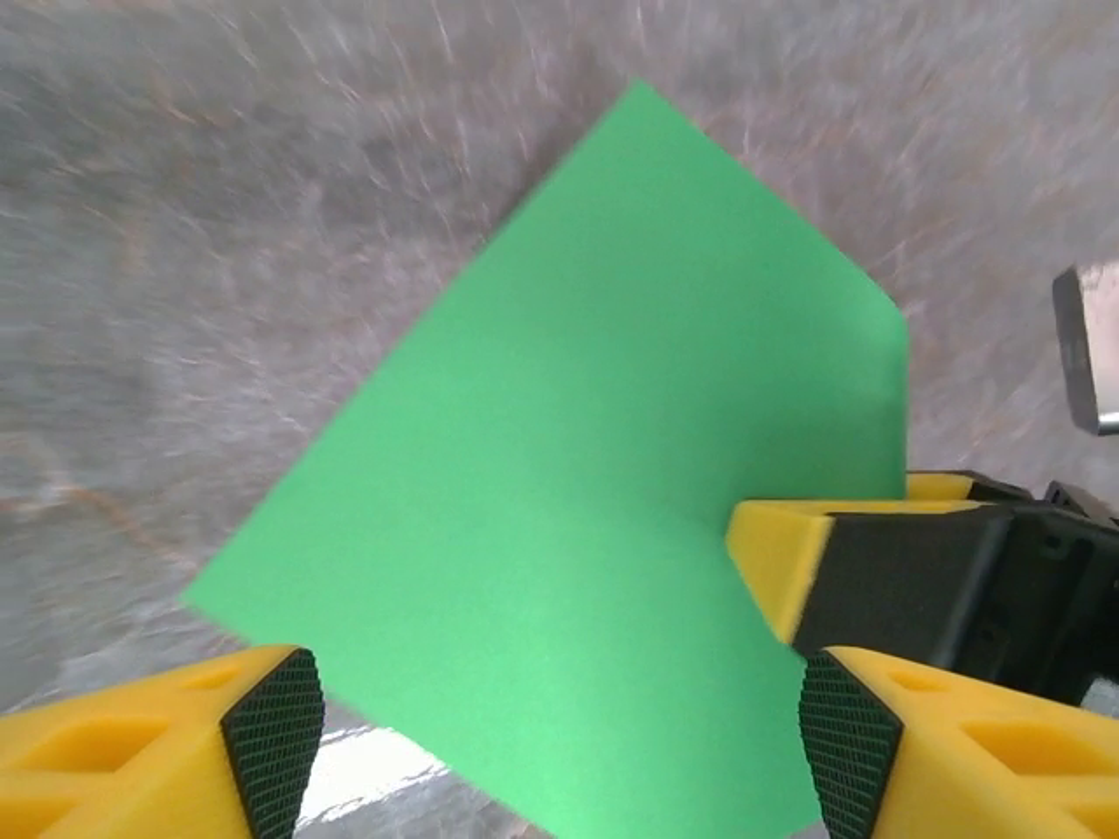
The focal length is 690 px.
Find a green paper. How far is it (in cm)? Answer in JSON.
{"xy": [492, 551], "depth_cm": 19.6}
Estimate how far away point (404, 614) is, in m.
0.188
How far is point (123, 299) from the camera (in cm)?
15.3
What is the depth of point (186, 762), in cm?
6.2
